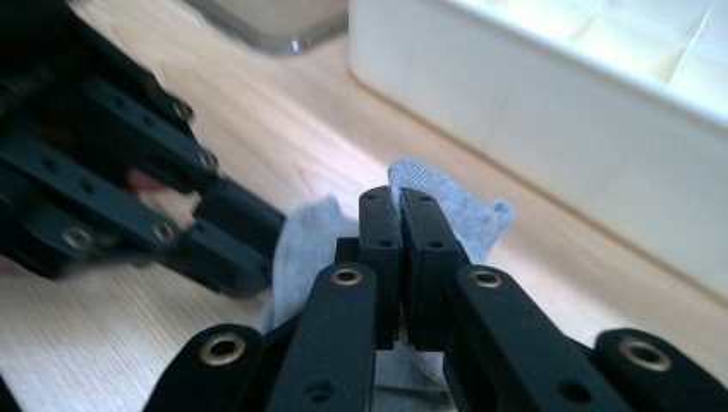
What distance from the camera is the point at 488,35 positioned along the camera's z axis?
16.3 cm

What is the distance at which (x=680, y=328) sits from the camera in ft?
0.538

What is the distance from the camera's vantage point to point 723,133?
0.423ft

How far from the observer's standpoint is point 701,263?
0.542ft

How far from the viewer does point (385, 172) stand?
7.96 inches

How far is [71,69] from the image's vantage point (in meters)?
0.119

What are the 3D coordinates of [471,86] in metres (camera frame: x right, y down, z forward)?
(0.054, -0.059, 0.186)

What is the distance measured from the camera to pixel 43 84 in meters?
0.110

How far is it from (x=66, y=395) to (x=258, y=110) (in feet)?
0.520

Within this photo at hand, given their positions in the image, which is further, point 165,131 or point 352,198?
point 352,198

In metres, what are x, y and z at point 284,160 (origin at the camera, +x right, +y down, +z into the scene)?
(-0.042, -0.024, 0.200)

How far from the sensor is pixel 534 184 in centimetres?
19.9

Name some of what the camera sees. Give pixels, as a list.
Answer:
- sock (459, 210)

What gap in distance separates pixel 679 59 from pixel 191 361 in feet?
1.072

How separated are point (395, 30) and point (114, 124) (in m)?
0.139

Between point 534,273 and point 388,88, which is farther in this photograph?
point 388,88

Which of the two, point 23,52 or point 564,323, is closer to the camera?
point 23,52

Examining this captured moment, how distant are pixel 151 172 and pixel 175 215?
4.0cm
